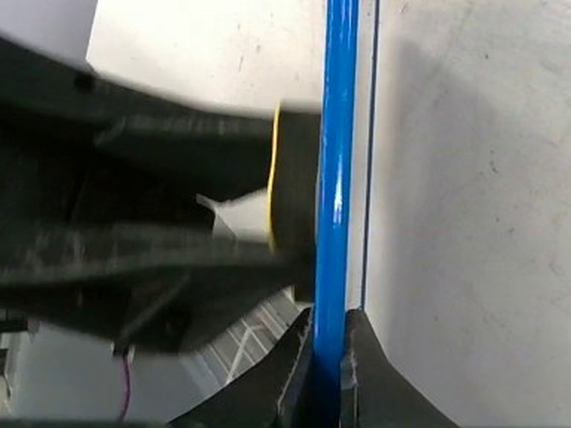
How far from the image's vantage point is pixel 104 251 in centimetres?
16.6

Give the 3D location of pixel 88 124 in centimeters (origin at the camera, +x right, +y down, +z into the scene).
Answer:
(-5.9, -2.7, 18.8)

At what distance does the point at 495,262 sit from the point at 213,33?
1.068 ft

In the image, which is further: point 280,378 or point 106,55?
point 106,55

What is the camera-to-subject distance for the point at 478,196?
0.291 m

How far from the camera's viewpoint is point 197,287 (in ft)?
0.576

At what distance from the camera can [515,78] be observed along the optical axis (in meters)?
0.277

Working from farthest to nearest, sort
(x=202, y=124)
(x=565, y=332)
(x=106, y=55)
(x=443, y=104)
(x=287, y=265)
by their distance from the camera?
(x=106, y=55) → (x=443, y=104) → (x=565, y=332) → (x=202, y=124) → (x=287, y=265)

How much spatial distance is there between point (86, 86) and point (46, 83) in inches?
0.44

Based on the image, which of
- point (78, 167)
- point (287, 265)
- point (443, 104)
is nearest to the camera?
point (287, 265)

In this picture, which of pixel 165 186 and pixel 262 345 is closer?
pixel 165 186

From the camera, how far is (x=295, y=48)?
0.416 meters

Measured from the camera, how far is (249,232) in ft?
1.484

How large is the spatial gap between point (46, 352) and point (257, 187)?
725 mm

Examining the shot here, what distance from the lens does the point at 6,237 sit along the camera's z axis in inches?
6.71

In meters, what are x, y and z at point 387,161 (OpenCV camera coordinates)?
(0.060, -0.031, 0.342)

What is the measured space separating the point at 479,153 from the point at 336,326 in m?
0.210

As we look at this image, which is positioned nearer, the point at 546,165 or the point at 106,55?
the point at 546,165

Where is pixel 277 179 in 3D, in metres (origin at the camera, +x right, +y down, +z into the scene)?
(-0.002, -0.009, 0.148)

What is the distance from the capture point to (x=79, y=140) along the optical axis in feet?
0.646

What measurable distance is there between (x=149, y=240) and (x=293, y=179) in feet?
0.151

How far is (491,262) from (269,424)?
0.753 feet

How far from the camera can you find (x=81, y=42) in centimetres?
76.1
